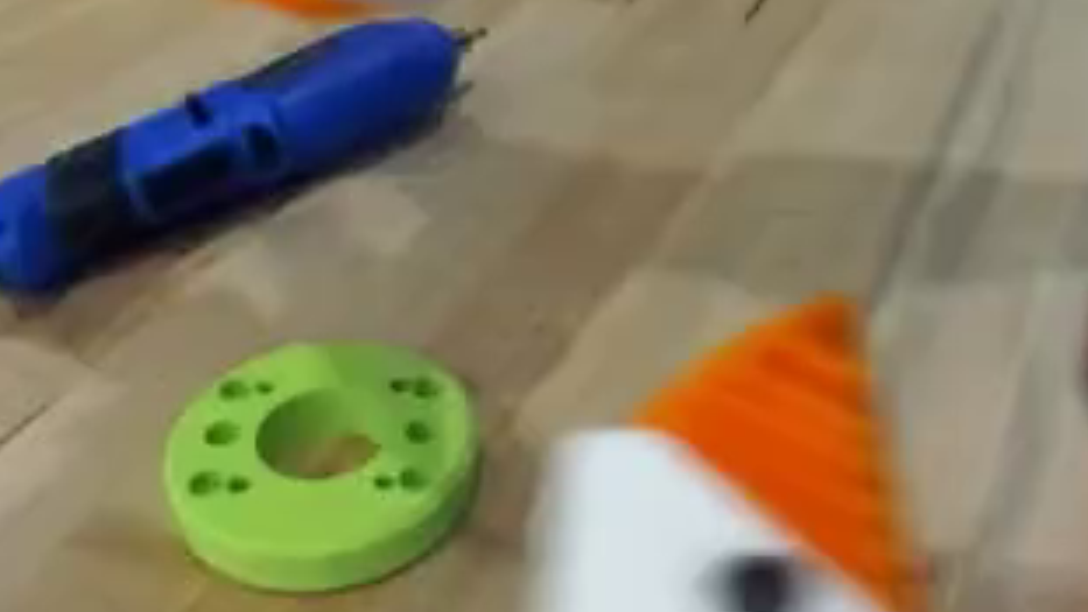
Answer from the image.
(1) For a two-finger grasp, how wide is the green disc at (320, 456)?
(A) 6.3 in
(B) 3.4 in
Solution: (B) 3.4 in
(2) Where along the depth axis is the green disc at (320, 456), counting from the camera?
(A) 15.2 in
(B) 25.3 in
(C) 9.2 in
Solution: (A) 15.2 in
